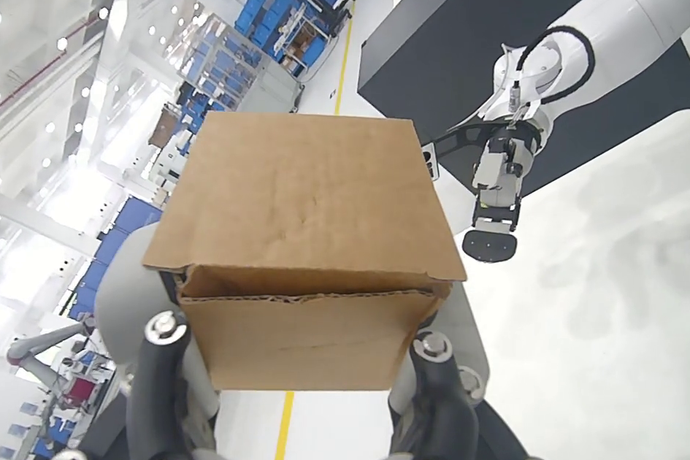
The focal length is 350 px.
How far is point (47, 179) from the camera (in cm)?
721.9
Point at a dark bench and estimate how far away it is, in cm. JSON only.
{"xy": [502, 11], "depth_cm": 88.7}
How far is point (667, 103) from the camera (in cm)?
98.1
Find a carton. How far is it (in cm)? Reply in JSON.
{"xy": [301, 219], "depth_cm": 10.3}
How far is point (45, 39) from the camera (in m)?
5.900
